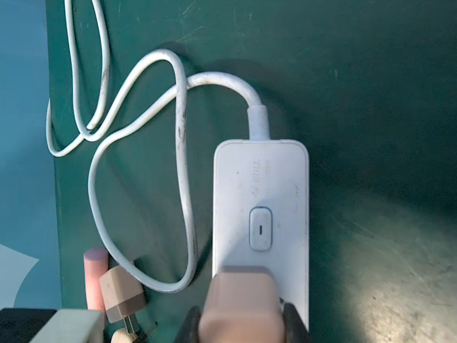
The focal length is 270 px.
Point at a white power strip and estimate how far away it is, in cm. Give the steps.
Pixel: (261, 221)
Opposite edges: (213, 233), (308, 233)
Size in the image = 308 - 213 = 95 px
Actual size ≈ 3.8 cm
Depth = focal length × actual size / size in the image = 270 × 3.8 / 95 = 10.8 cm
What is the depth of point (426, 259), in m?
0.114
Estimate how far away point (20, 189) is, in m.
0.431
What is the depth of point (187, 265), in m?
0.222
